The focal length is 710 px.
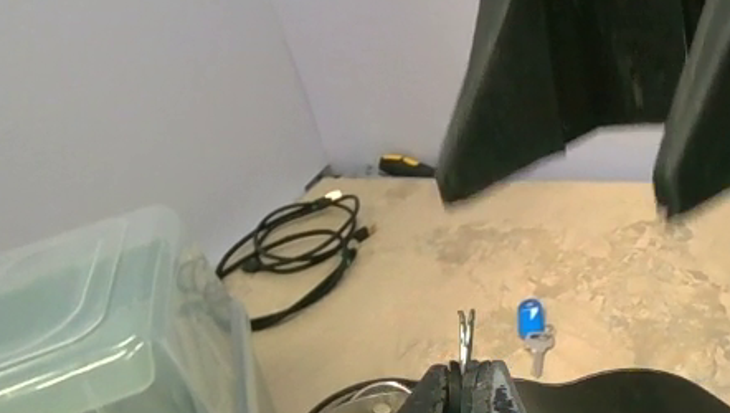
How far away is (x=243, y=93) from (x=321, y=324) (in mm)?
383

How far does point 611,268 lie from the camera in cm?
65.3

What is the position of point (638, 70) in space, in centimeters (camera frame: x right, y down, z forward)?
(9.2, -4.6, 23.1)

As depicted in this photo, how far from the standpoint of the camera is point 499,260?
0.729 m

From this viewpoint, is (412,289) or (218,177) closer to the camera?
(412,289)

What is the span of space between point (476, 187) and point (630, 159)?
0.673 metres

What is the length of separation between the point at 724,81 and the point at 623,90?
0.306ft

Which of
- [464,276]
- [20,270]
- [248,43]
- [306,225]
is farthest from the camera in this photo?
[248,43]

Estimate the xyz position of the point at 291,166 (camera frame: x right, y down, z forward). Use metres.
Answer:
(-0.098, -0.055, 1.052)

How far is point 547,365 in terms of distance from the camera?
56.4 cm

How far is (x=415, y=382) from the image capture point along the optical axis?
0.592 m

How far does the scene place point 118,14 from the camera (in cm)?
83.9

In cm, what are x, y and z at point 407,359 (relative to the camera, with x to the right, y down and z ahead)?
(3.9, 13.6, 63.2)

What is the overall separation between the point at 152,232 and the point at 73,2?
1.321 ft

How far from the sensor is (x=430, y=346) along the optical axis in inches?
25.12

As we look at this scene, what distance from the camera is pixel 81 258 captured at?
0.469 meters

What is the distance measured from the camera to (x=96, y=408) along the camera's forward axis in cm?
37.0

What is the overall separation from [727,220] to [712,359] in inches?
8.16

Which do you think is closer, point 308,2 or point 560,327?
point 560,327

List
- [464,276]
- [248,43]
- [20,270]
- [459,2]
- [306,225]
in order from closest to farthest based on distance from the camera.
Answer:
[20,270]
[464,276]
[459,2]
[306,225]
[248,43]

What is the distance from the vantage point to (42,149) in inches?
30.57

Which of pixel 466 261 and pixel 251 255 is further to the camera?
pixel 251 255

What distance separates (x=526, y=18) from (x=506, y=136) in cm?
3.8
